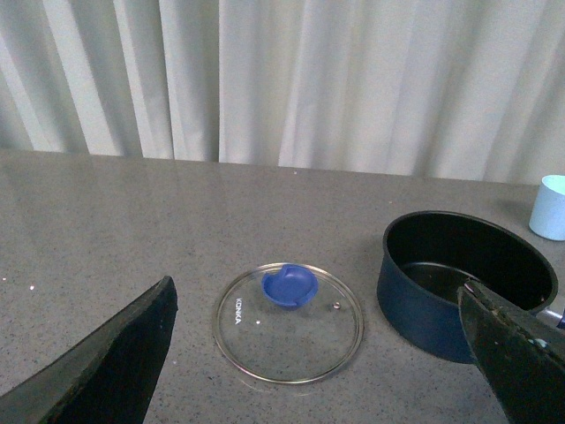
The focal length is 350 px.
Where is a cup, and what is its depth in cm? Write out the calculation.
Position in the image: (548, 214)
Edges: (547, 176), (547, 238)
Size in the image = 238 − 176 = 62 px
True size ≈ 9.6 cm
Depth = focal length × true size / size in the image = 350 × 9.6 / 62 = 54.2 cm
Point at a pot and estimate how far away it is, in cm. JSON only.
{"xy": [438, 251], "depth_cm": 46.6}
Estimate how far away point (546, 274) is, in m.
0.346
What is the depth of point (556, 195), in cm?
50.7
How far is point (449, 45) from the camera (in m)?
0.602
